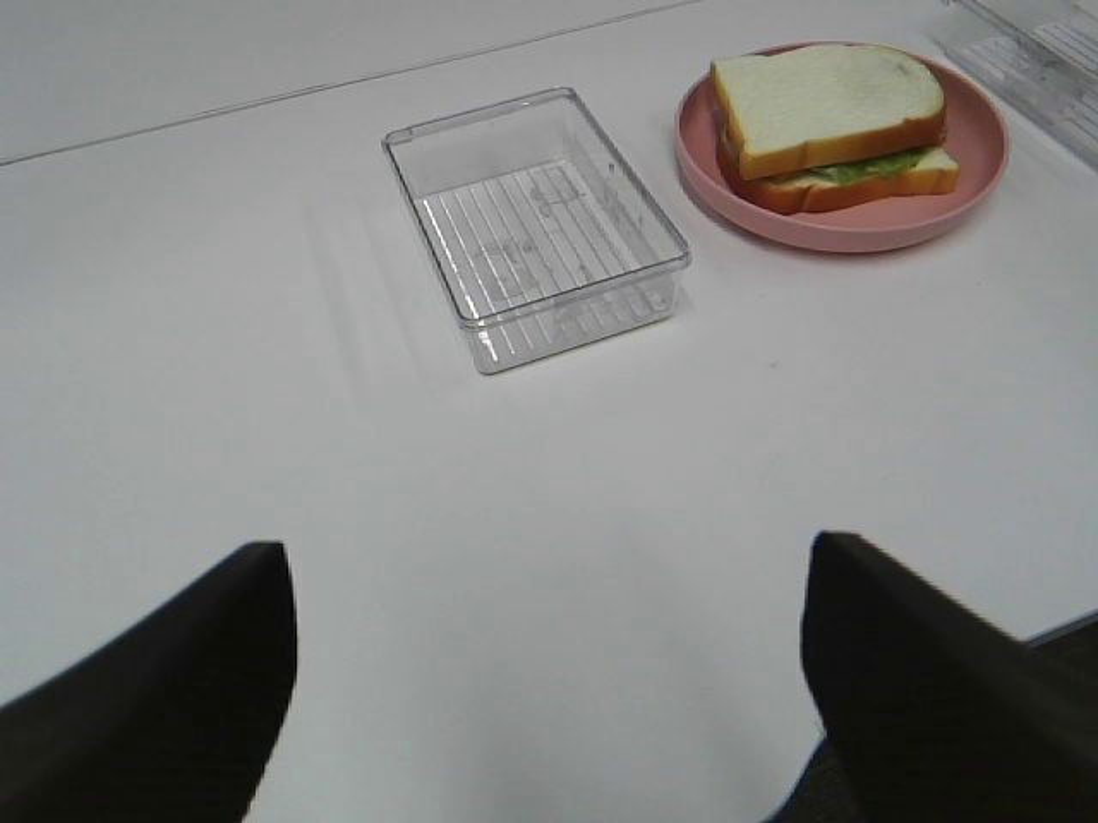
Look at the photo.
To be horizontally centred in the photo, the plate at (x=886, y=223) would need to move left.
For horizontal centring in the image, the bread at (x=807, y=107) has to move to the left.
